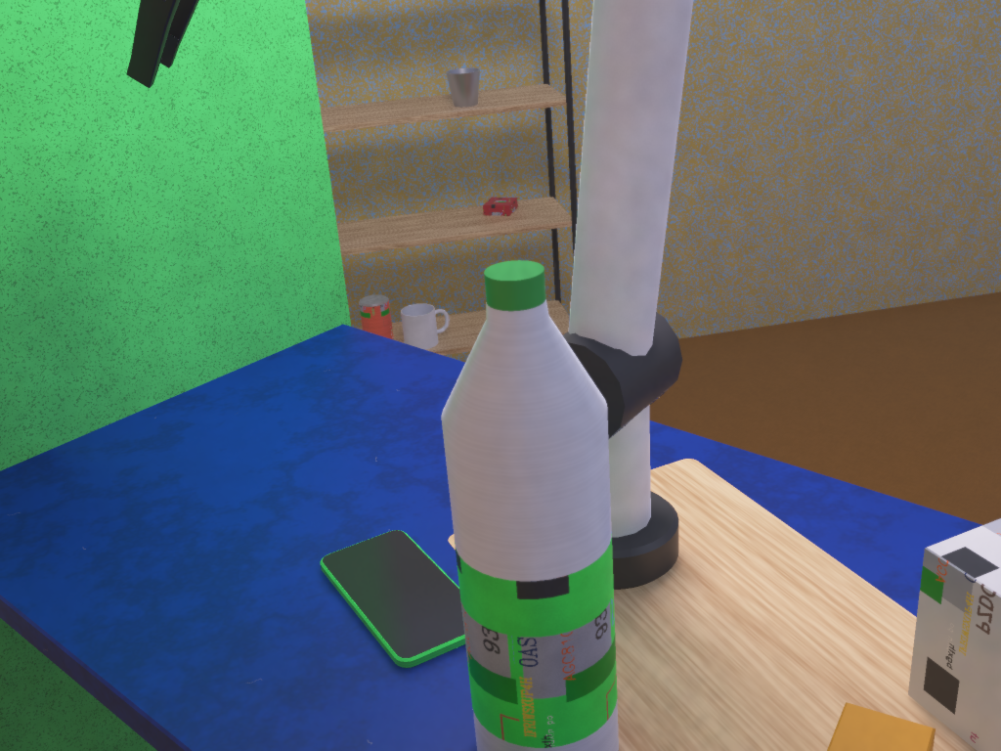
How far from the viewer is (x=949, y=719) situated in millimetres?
646

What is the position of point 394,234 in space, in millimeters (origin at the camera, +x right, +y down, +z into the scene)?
(-251, -334, 2520)

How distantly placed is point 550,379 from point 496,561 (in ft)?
0.34

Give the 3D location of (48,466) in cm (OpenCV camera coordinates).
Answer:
(-44.2, 8.9, 104.2)

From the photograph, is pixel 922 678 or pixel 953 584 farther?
pixel 922 678

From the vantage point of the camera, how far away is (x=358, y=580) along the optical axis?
0.82 m

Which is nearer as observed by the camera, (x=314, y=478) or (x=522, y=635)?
(x=522, y=635)

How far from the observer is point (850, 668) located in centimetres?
70.3

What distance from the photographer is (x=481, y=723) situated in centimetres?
62.4

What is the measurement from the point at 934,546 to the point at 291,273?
0.83 meters

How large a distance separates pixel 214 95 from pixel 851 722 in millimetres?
871

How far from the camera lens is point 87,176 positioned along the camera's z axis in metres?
1.04

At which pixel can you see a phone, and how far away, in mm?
(399,596), 797 mm

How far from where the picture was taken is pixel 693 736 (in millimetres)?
658

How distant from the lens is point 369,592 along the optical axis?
0.81 meters

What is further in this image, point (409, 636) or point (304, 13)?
point (304, 13)

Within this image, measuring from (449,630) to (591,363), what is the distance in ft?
0.71

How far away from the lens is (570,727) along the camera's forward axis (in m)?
0.60
